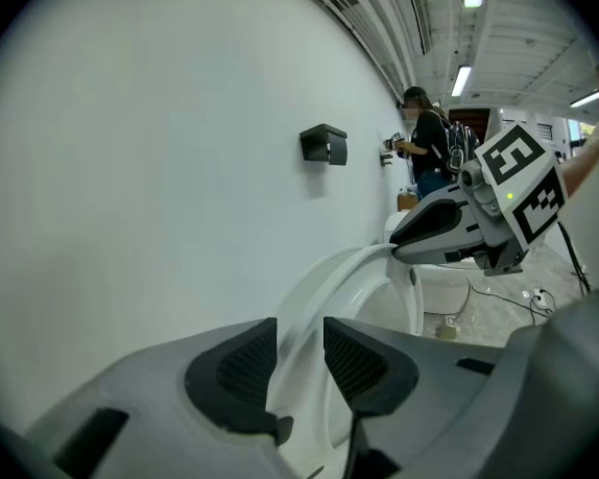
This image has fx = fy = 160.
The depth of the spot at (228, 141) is 33 centimetres.
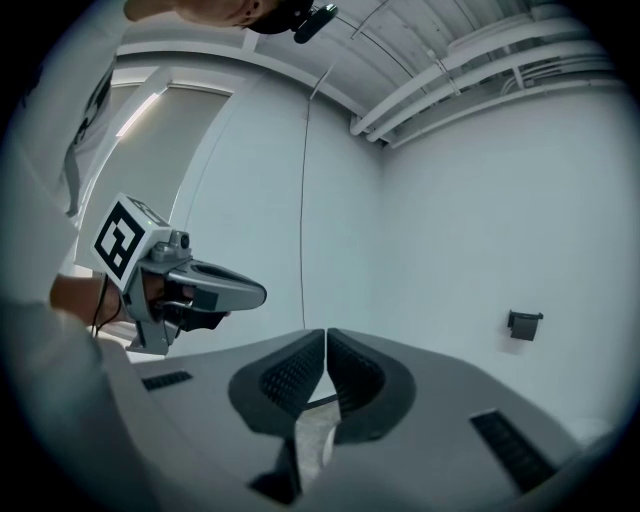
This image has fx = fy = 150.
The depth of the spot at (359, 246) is 121 centimetres.
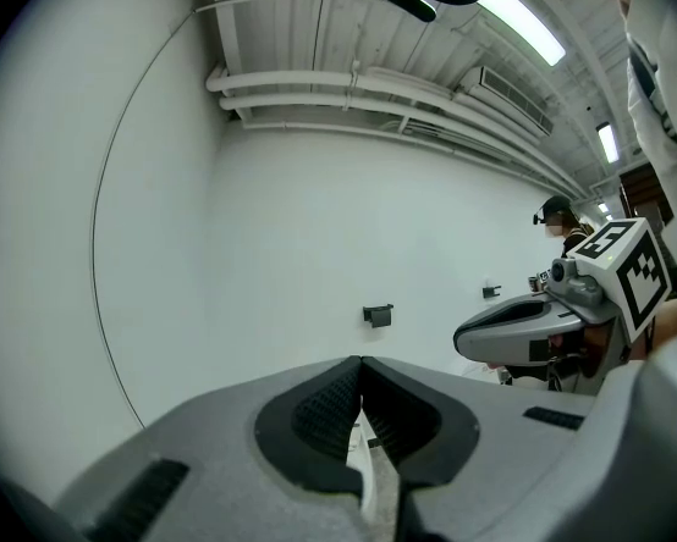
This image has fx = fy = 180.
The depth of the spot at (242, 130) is 124 centimetres.
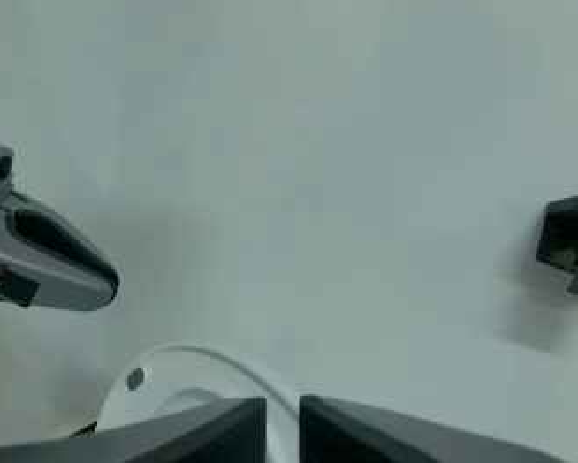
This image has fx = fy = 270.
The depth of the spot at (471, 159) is 40 centimetres.
